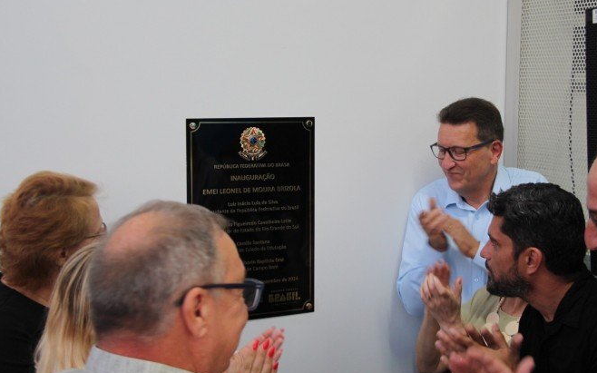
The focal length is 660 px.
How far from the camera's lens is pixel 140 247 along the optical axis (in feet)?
4.32

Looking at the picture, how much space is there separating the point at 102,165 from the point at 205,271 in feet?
4.95

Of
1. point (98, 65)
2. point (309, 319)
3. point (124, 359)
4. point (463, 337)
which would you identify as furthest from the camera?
point (309, 319)

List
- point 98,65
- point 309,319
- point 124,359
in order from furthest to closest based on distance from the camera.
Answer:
point 309,319 → point 98,65 → point 124,359

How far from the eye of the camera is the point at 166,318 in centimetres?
131

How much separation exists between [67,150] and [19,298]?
695 mm

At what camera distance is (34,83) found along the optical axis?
101 inches

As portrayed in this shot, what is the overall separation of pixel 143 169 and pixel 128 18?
0.61m

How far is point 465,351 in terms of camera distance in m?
2.19

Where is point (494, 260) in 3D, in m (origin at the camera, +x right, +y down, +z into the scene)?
(0.70, 0.27, 2.35)

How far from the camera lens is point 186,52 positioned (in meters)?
2.76

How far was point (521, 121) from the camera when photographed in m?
3.39

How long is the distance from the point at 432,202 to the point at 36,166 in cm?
167

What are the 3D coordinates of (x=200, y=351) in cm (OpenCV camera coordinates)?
(-20, 33, 135)

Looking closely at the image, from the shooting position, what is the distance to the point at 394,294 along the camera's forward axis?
3.30m

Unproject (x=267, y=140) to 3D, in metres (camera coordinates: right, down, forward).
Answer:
(-0.14, -0.21, 2.94)

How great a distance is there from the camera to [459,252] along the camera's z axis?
3051mm

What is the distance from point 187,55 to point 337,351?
1.55 m

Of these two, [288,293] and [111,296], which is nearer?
[111,296]

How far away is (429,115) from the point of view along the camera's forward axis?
327cm

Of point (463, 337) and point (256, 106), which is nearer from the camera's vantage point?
point (463, 337)

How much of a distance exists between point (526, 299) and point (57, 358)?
155cm

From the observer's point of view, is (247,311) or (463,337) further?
(463,337)
